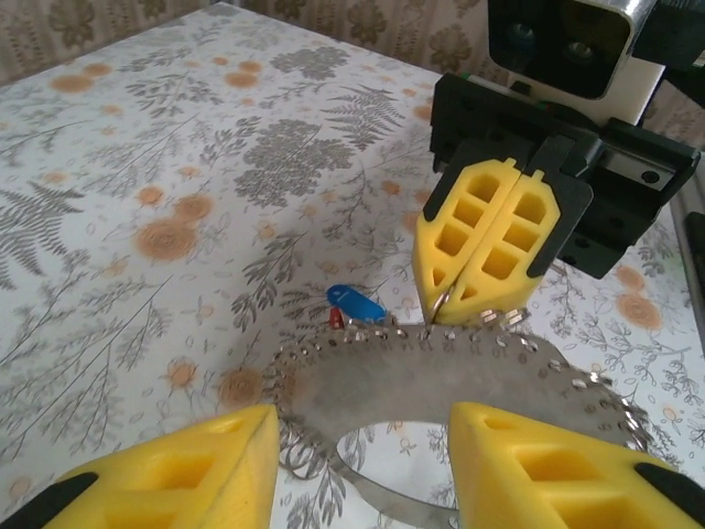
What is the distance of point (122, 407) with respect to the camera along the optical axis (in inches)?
9.68

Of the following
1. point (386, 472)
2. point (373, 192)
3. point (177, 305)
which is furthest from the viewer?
point (373, 192)

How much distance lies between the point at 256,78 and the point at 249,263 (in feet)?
1.027

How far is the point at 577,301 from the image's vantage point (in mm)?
367

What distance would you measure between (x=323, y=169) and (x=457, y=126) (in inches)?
10.16

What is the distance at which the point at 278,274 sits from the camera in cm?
33.1

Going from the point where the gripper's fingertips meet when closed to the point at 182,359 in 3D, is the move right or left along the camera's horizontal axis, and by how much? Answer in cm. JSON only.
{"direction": "left", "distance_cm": 11.2}

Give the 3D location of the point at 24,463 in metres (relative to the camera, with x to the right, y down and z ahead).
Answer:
(-0.171, 0.102, 0.219)

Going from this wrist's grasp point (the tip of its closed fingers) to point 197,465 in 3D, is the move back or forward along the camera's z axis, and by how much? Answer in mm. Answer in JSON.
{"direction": "back", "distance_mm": 21}

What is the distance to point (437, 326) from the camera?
0.153m

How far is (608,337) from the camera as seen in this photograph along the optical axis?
345mm

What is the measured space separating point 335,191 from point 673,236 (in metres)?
0.367

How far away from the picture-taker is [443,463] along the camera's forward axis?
25.5cm

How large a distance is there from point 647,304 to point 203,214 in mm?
396

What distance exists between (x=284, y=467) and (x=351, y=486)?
3.9cm

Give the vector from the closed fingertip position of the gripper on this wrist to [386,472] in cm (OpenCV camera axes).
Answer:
(1.5, 8.5, 15.3)

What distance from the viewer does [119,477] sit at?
0.063m

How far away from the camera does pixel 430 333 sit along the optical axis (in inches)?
6.02

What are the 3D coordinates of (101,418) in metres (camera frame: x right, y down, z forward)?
(-0.144, 0.086, 0.240)

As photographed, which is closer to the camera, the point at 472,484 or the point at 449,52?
the point at 472,484

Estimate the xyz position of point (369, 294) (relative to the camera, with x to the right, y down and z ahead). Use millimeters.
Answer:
(10, 23, 334)

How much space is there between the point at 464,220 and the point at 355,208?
24.0 cm

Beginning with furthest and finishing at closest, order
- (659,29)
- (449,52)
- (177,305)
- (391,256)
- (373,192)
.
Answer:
(449,52) > (373,192) > (391,256) > (177,305) > (659,29)

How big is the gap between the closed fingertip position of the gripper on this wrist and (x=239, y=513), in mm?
36

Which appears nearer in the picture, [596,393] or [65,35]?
[596,393]

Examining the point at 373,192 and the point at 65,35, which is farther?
the point at 65,35

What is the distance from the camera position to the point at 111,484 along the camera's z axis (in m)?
0.062
